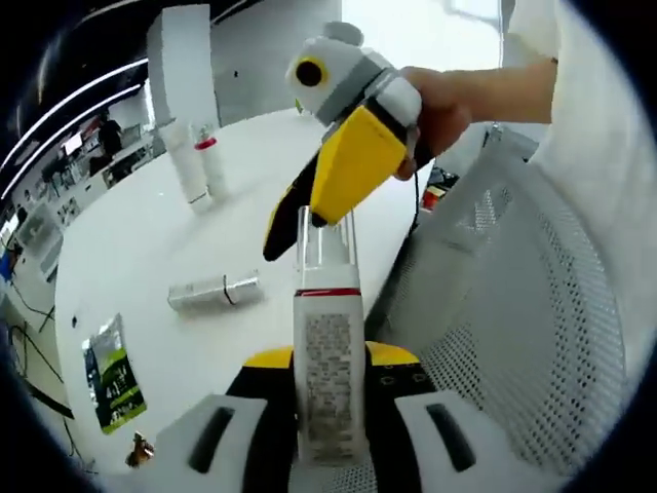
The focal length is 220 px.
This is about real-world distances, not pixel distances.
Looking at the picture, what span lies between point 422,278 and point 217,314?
0.235 metres

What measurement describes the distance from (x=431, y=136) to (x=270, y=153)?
531 millimetres

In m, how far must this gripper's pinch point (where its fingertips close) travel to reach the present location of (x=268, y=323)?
0.116

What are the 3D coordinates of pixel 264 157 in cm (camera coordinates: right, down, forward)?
(-19.6, -25.5, 56.3)

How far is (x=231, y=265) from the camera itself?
0.271 meters

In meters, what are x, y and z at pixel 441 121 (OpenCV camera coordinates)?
(0.100, -0.114, 0.155)

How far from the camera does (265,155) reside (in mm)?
578

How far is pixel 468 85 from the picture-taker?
12.6 cm

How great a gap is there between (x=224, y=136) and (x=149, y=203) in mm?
603

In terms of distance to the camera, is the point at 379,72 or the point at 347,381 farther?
the point at 379,72

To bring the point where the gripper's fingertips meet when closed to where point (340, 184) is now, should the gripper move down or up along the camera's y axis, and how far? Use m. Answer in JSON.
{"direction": "up", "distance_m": 0.071}

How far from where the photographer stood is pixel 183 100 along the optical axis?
5.602 ft

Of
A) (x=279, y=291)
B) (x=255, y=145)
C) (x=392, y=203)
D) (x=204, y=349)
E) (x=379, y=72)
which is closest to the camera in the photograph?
(x=379, y=72)

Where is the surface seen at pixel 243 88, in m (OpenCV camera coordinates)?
(-1.291, -2.294, 2.333)

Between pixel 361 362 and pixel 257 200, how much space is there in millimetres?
372

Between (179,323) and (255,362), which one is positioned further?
(179,323)

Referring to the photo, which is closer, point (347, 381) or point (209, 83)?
point (347, 381)

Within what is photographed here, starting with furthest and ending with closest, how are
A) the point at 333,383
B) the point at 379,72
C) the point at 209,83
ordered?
the point at 209,83
the point at 379,72
the point at 333,383

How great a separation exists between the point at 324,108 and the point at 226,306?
231mm

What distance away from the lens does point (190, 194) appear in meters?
0.325

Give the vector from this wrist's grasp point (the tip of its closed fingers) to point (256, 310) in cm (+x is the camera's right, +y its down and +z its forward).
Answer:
(-8.3, 2.1, 10.0)

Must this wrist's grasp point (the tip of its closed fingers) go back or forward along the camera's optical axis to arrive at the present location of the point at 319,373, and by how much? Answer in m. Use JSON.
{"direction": "back", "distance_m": 0.052}

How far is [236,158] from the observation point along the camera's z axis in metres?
0.574

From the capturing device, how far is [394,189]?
0.427 meters

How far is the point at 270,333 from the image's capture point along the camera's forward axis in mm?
206

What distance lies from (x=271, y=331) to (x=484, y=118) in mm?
309

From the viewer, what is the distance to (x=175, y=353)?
17.2cm
